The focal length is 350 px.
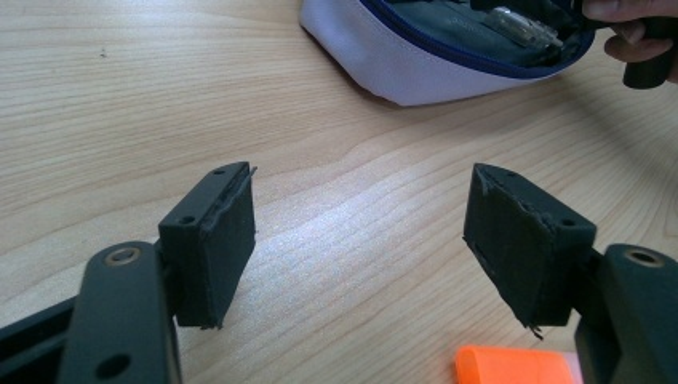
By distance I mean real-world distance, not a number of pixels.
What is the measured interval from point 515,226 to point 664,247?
20.4cm

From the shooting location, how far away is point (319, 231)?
0.141m

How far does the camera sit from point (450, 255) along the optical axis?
15.6cm

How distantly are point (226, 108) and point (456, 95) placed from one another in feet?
0.409

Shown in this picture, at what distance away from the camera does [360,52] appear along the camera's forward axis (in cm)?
18.0

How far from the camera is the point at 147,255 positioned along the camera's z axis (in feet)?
0.224

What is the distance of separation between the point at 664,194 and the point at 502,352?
21.9 centimetres

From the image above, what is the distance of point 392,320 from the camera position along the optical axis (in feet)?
0.430

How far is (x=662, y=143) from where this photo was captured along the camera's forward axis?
0.951 ft

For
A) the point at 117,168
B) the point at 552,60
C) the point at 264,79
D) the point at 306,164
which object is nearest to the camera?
the point at 117,168

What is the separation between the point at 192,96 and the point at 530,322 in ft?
0.504

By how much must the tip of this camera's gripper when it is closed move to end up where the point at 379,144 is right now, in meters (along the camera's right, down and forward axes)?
(0.016, -0.020, 0.071)

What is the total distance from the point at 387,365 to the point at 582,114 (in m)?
0.261

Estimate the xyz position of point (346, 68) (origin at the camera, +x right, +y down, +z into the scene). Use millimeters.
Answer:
(4, -69, 192)

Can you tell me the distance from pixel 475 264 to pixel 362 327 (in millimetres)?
64

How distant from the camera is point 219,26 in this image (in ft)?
0.619

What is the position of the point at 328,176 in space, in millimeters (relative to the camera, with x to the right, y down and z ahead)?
(-5, -7, 157)

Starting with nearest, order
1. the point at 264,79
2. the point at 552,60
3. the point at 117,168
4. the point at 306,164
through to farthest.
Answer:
the point at 117,168 < the point at 306,164 < the point at 264,79 < the point at 552,60

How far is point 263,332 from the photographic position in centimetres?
11.5

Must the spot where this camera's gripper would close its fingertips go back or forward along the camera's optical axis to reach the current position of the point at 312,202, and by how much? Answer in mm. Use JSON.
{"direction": "forward", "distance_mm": 40}

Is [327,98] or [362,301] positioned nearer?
[362,301]

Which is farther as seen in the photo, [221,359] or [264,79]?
[264,79]

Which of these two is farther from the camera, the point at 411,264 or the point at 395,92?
the point at 395,92

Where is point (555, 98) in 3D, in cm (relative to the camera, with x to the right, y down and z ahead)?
(17.0, -7.4, 27.0)

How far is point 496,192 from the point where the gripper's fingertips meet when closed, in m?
0.041

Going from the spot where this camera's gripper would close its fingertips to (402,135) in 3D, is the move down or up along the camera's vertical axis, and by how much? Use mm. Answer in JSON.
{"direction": "up", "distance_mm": 26}

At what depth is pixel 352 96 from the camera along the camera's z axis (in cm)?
19.3
